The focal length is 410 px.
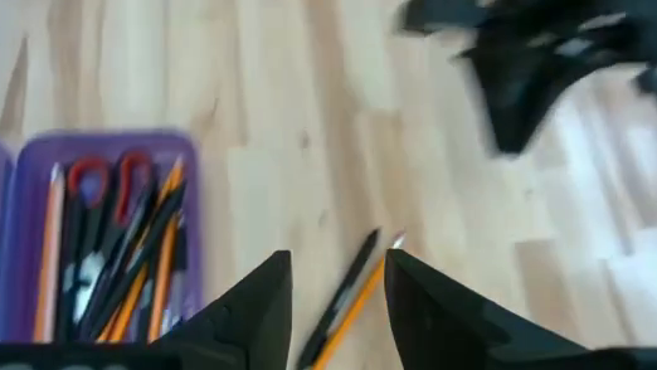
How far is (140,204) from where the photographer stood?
329 mm

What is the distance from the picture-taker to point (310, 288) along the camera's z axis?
1.149ft

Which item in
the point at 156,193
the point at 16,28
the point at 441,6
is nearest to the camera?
the point at 441,6

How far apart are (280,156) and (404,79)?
0.161 m

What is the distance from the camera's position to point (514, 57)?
0.273 m

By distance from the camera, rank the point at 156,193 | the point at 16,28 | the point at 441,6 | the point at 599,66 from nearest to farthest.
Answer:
the point at 441,6 < the point at 599,66 < the point at 156,193 < the point at 16,28

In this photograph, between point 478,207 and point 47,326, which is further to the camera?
point 478,207

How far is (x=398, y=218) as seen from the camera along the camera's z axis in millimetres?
387

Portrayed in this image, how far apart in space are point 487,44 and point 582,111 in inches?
10.26

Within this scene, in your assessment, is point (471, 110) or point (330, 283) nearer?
point (330, 283)

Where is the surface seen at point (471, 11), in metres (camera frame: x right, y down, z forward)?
(0.086, -0.105, 0.254)

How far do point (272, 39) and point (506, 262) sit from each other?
321 millimetres

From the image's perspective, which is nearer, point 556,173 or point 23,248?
point 23,248

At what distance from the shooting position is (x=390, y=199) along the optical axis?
39.2cm

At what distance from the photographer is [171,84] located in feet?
1.263

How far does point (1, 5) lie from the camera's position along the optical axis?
37.7 centimetres

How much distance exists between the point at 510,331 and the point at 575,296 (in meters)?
0.402

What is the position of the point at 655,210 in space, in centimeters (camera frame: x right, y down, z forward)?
(34.6, 2.8, 44.7)

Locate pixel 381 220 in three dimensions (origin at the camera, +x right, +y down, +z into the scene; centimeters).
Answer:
(4.9, 3.4, 38.3)

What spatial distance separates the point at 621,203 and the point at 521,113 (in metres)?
0.235

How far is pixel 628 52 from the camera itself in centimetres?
28.7

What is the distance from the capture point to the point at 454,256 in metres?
0.386

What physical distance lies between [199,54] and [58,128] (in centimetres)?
14.7
